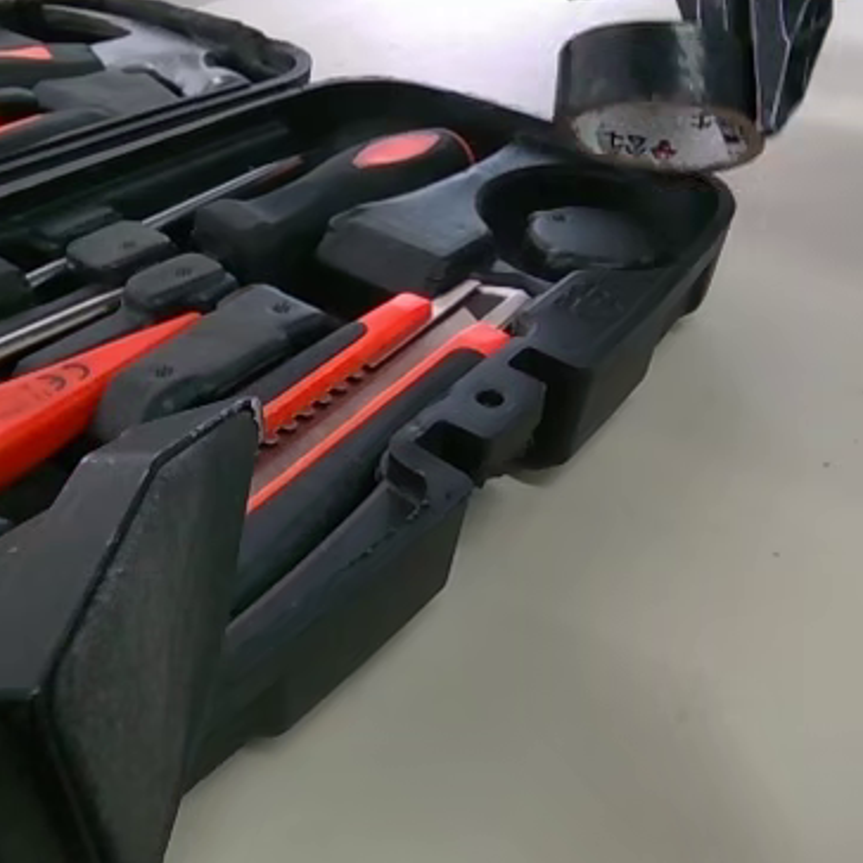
Width-wise, the small dark tape roll comes in at 4.1 centimetres.
